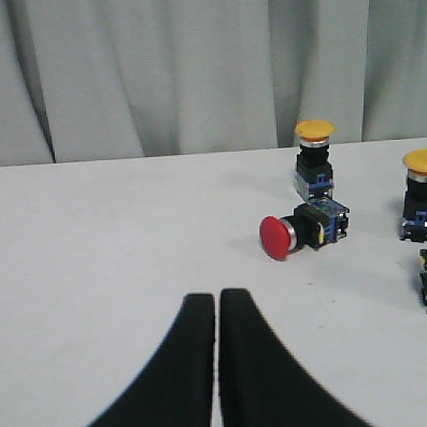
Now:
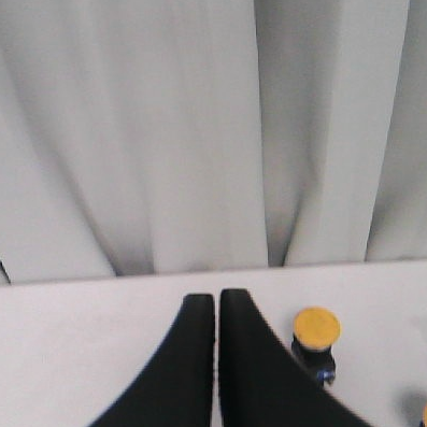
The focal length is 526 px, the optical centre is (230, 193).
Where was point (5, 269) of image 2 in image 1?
[54, 146]
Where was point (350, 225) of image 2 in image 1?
[345, 95]
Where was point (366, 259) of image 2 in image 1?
[363, 140]
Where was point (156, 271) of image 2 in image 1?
[180, 152]
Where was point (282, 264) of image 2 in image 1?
[290, 145]
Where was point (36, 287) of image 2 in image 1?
[78, 166]
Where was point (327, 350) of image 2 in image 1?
[324, 146]
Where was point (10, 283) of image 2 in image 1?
[55, 161]
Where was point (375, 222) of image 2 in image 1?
[368, 101]
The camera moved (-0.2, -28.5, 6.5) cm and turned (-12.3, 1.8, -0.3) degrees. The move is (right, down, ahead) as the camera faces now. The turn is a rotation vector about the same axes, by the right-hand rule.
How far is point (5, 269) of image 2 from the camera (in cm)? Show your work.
Same point in image 1: (54, 146)
Lens distortion: small
Corrected for the turn = (54, 146) rotated by (12.3, -1.8, 0.3) degrees = (28, 26)
Parallax in y = 26 - 269 = -243 px
Pixels from centre = 26 - 193 = -167 px
Depth = (focal length · move down - pixels from centre · move ahead) / parallax = (526 · (-28.5) - (-167) · 6.5) / (-243) = (-14991 - (-1085.5)) / (-243) = -13905.5 / (-243) = 57.2 cm
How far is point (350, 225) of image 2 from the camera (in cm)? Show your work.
Same point in image 1: (345, 95)
Lens distortion: small
Corrected for the turn = (345, 95) rotated by (12.3, -1.8, 0.3) degrees = (336, -27)
Parallax in y = -27 - 225 = -252 px
Pixels from centre = -27 - 193 = -220 px
Depth = (focal length · move down - pixels from centre · move ahead) / parallax = (526 · (-28.5) - (-220) · 6.5) / (-252) = (-14991 - (-1430)) / (-252) = -13561 / (-252) = 53.8 cm
